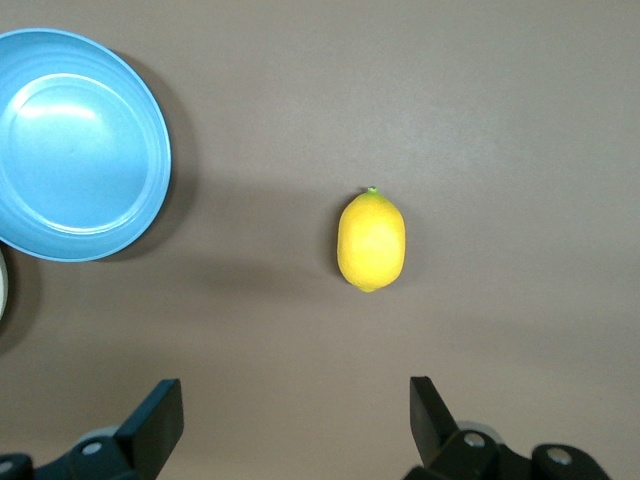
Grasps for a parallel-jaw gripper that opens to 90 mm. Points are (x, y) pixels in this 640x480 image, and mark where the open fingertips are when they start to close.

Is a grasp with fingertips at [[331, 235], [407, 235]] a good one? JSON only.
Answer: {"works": true}

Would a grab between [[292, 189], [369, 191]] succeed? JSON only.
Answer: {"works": false, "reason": "finger_hits_object"}

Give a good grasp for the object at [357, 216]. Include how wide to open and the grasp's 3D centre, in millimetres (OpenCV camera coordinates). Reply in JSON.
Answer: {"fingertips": [[325, 239], [412, 238]], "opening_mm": 77, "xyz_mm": [42, -2, 345]}

